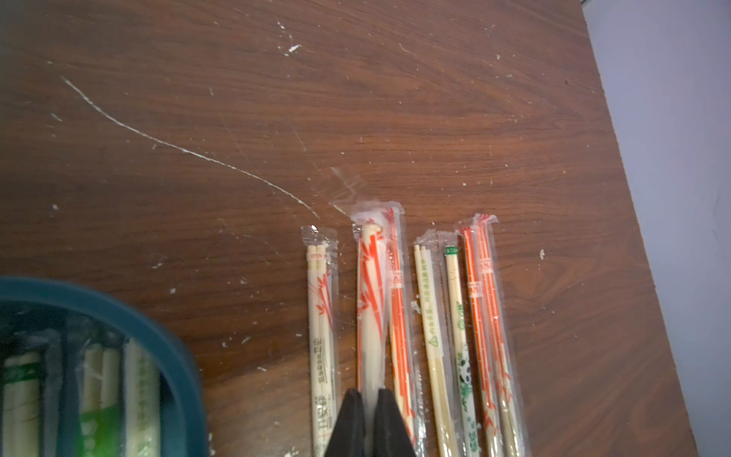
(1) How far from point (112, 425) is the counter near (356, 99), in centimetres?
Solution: 22 centimetres
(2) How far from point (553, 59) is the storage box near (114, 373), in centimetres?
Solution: 49 centimetres
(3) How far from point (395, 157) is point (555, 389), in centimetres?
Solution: 24 centimetres
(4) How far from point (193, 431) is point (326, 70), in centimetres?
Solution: 20 centimetres
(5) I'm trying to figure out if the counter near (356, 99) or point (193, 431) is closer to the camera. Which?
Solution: point (193, 431)
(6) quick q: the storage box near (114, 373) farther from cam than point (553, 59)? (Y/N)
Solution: N
